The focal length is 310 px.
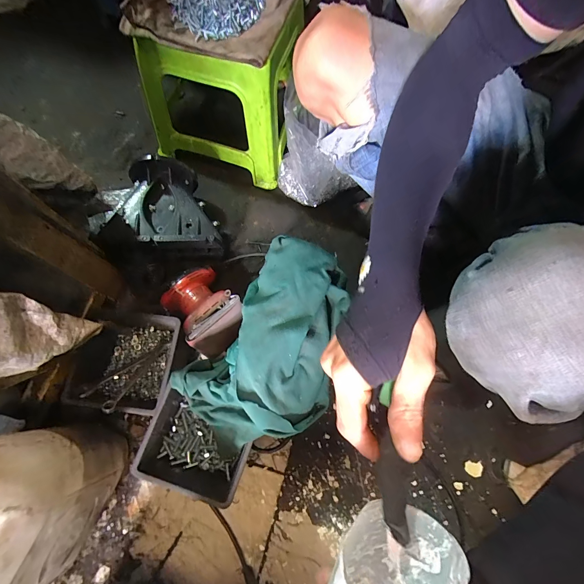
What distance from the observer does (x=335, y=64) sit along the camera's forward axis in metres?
0.33

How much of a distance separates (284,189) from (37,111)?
2.186 ft

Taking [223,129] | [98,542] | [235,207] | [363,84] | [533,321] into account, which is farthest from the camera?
[223,129]

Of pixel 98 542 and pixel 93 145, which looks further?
pixel 93 145

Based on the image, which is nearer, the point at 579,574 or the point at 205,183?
the point at 579,574

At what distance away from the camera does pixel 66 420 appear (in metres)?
0.45

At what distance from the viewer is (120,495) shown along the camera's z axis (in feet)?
1.55

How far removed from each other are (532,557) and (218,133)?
3.679 ft

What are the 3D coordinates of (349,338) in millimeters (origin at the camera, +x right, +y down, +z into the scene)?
(41, 33, 217)

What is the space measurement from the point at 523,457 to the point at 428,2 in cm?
88.9

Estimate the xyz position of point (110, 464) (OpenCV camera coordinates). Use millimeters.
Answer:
(-245, 232, 413)

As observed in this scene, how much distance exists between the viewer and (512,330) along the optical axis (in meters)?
0.18

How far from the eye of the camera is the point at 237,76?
49.3 centimetres

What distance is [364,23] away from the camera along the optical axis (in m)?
0.33

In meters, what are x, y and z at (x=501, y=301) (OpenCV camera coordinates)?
(0.125, 0.005, 0.185)

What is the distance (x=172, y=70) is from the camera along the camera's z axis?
0.52 metres

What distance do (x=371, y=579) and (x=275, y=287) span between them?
0.936 ft

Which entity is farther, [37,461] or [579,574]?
[37,461]

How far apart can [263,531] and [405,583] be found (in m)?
0.32

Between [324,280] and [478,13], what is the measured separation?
0.28 metres

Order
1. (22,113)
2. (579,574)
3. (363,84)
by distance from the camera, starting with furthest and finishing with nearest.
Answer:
1. (22,113)
2. (363,84)
3. (579,574)

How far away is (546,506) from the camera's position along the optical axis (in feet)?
0.83

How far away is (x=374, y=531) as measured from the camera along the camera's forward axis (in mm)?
224
